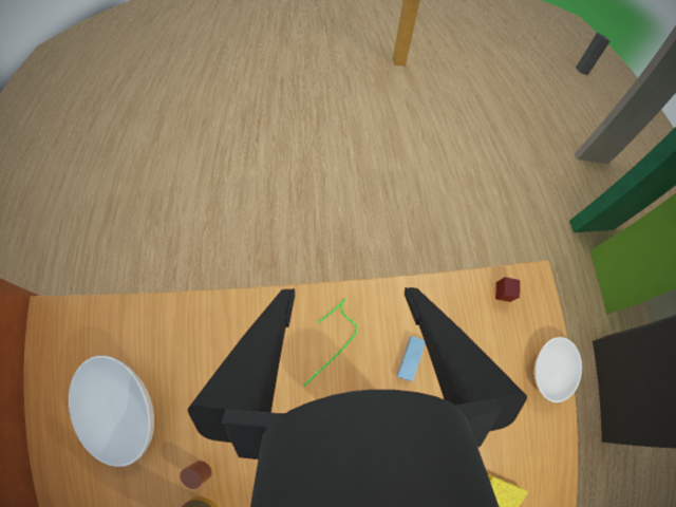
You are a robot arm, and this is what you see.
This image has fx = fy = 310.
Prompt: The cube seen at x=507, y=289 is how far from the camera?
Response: Roughly 45.9 cm from the viewpoint.

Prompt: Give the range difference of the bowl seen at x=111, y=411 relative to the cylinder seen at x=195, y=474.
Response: Around 5.6 cm deeper.

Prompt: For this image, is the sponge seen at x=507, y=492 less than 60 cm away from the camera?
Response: Yes

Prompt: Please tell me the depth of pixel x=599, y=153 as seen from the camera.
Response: Approximately 143.8 cm.

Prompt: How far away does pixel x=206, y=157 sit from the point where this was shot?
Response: It's 139.9 cm away.

